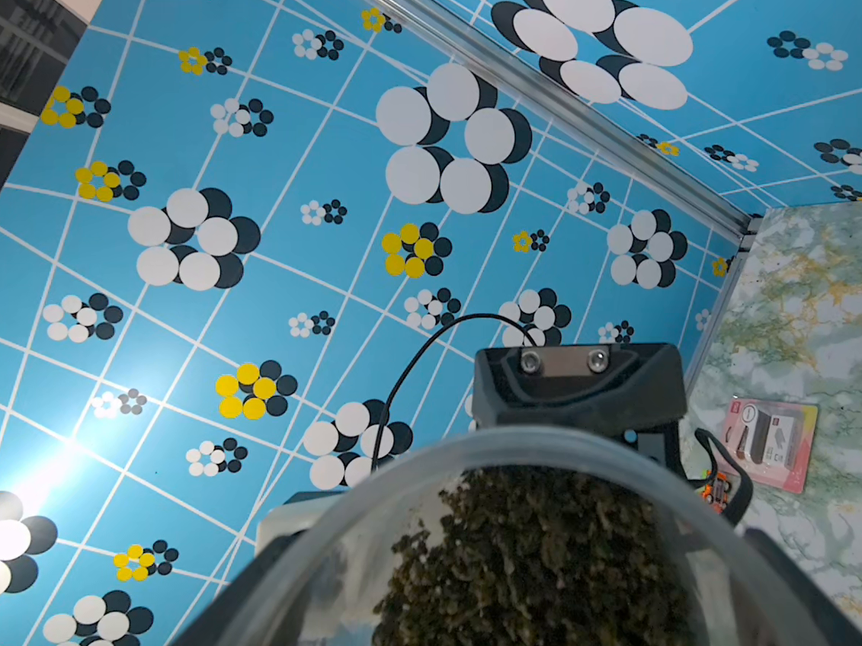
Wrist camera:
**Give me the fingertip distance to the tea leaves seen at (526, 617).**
The fingertips are 0.009 meters from the tea leaves seen at (526, 617).

